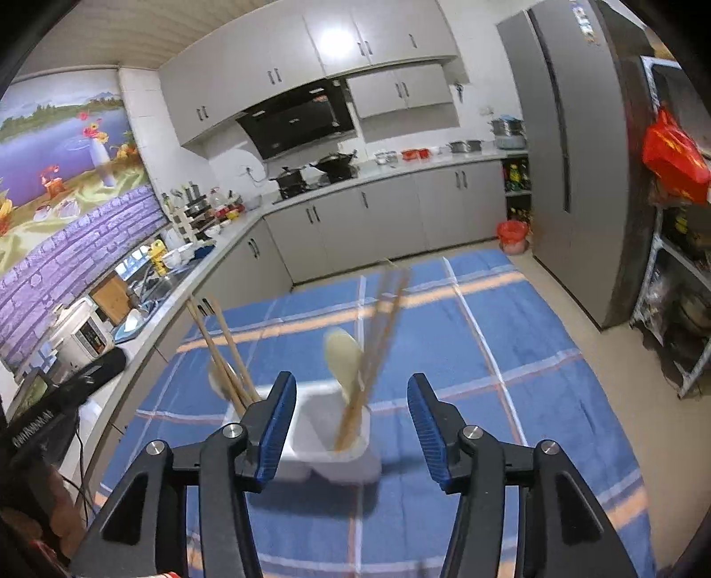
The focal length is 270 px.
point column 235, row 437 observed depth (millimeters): 71
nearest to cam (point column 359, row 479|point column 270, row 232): point column 359, row 479
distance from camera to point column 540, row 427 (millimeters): 233
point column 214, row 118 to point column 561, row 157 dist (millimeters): 2534
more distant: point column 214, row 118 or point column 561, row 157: point column 214, row 118
